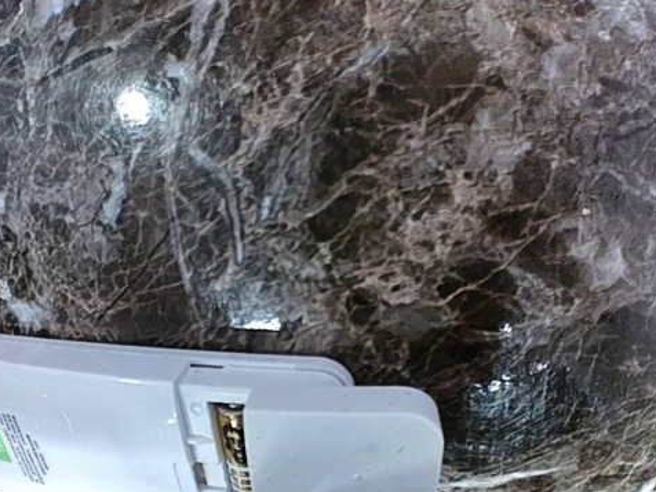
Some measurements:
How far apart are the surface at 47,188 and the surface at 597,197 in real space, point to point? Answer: 122 millimeters
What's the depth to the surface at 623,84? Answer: 78 millimeters
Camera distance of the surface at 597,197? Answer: 84 millimeters
